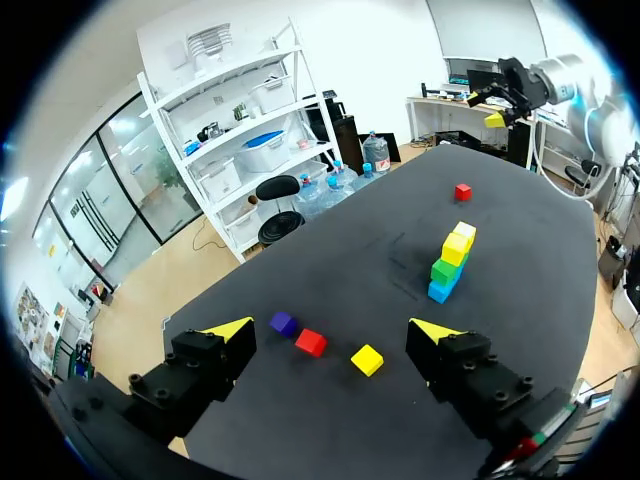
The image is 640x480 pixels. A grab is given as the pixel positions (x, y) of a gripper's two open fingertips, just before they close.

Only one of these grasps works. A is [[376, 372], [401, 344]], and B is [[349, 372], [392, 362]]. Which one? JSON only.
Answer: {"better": "B", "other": "finger_hits_object"}

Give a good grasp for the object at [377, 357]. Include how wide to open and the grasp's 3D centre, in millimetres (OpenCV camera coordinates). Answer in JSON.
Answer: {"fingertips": [[354, 375], [381, 349]], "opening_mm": 52, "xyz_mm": [52, 161, 252]}

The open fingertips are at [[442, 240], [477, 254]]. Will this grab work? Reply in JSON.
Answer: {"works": true}

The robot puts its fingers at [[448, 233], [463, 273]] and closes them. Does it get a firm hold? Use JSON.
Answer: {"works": true}

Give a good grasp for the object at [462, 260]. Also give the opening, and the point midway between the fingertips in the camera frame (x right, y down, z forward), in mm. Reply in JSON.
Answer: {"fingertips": [[438, 249], [468, 265]], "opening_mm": 55, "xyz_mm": [182, 18, 273]}

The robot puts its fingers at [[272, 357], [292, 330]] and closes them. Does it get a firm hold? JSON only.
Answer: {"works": false, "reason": "finger_hits_object"}

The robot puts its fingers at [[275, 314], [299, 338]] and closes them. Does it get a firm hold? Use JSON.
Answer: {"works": true}

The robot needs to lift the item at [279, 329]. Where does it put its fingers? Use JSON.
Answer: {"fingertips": [[272, 341], [301, 312]]}

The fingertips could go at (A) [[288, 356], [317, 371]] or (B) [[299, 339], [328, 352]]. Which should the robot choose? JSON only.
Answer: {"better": "B", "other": "misses"}

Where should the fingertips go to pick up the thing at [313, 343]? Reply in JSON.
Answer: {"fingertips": [[307, 361], [319, 330]]}

